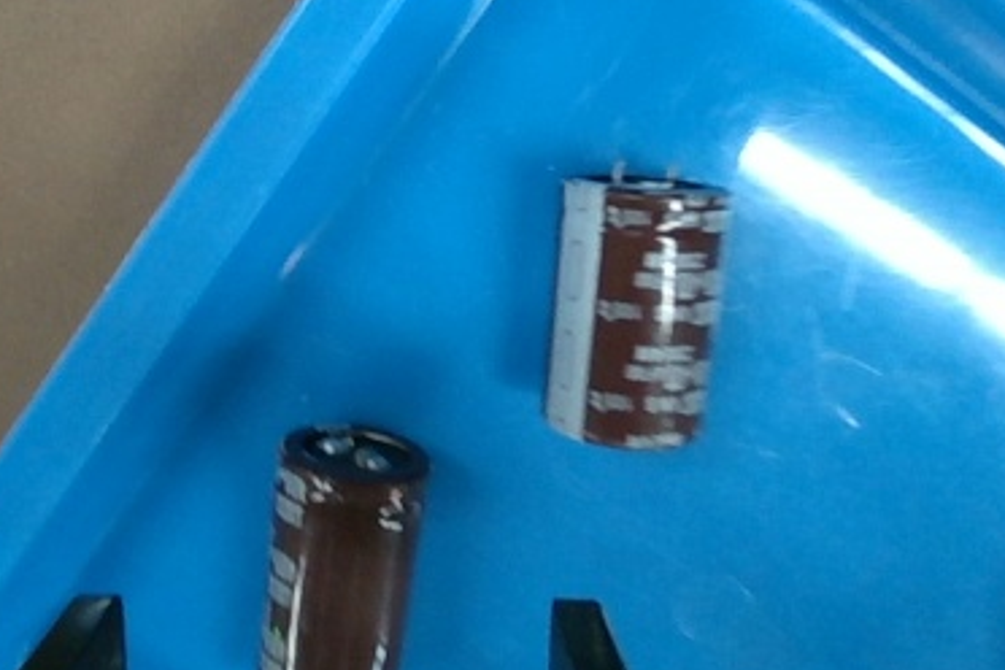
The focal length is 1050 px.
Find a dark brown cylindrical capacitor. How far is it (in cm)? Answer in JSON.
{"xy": [352, 482], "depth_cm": 19.2}
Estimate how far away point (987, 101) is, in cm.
19.2
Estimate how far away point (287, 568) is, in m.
0.195
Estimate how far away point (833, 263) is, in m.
0.205
